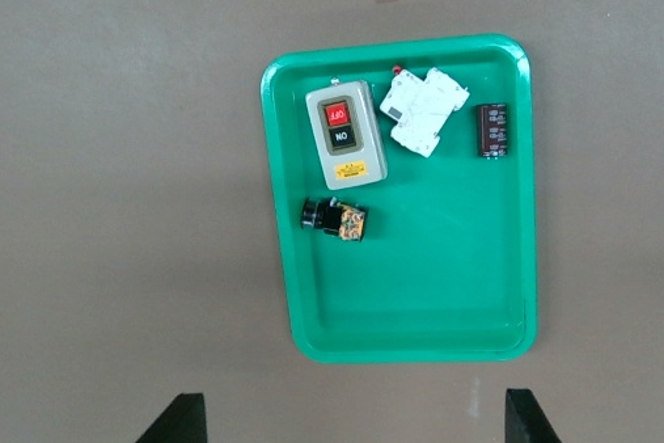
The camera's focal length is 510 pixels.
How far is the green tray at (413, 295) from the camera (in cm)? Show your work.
Actual size: about 33.3 cm
Edges: (394, 43), (407, 361)
Apparent size = sqrt((407 - 394)^2 + (361 - 43)^2) = 318 px
Depth = focal length * actual size / apparent size = 510 * 33.3 / 318 = 53.4 cm
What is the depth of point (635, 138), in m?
0.50
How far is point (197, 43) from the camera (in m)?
0.53
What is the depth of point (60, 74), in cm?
55.2
